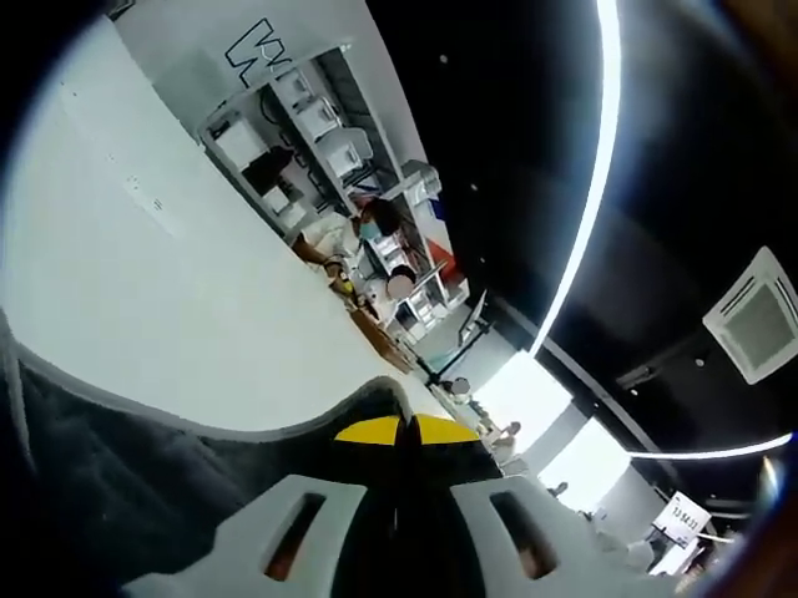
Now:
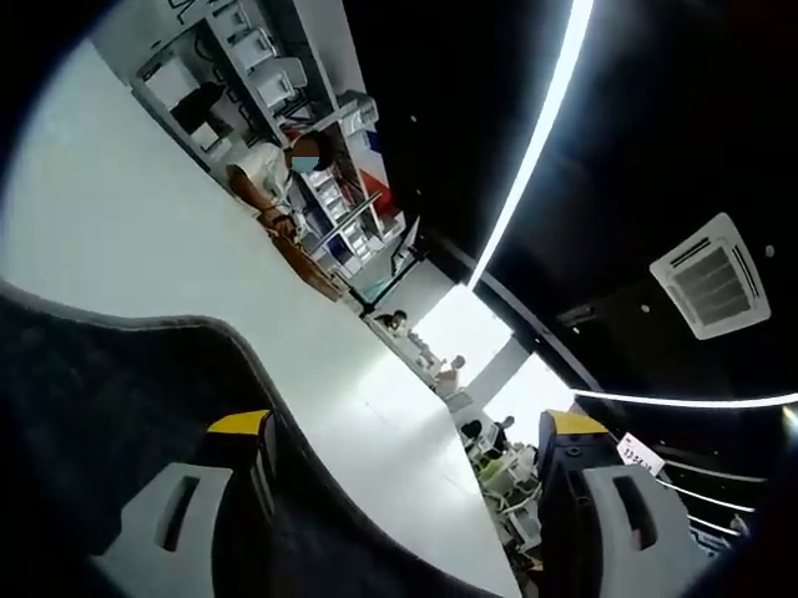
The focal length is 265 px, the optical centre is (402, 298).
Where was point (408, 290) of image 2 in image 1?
[473, 360]
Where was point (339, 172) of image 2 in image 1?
[406, 240]
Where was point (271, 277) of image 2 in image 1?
[363, 363]
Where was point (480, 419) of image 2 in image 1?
[534, 484]
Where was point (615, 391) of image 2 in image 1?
[670, 451]
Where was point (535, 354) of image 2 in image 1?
[593, 419]
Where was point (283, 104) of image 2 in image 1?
[351, 173]
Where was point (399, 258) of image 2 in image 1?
[466, 331]
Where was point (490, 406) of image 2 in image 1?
[545, 472]
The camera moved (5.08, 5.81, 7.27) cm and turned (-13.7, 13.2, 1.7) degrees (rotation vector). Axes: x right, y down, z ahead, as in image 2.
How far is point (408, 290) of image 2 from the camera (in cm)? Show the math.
In image 1: (473, 360)
Lens distortion: small
Corrected for the turn = (473, 360) rotated by (13.7, -13.2, -1.7) degrees = (410, 293)
Parallax in y = 293 - 290 = 3 px, too small to triangulate
Depth ~ 555.9 cm
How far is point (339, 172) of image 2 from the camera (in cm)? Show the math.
In image 1: (406, 240)
Lens distortion: too large to triangulate
Depth ~ 316.2 cm
